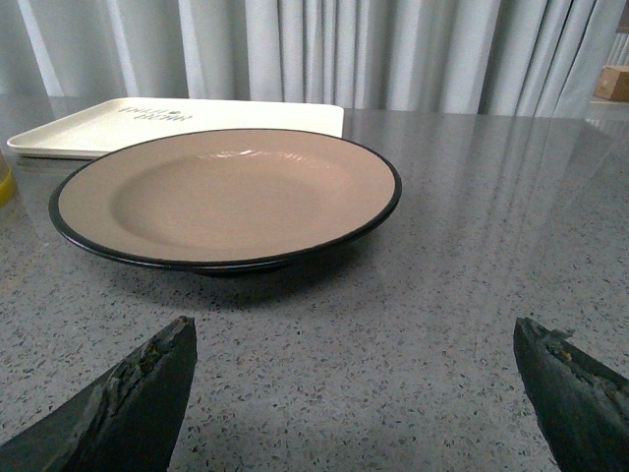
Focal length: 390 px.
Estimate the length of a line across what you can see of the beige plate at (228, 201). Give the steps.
Real size ≈ 20.2 cm
Edges: (51, 211), (400, 190)
Size in pixels = √((400 - 51)² + (211 - 190)²) = 350 px
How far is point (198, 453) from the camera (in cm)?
14.9
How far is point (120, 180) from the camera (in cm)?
27.8
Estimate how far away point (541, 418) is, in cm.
8.9
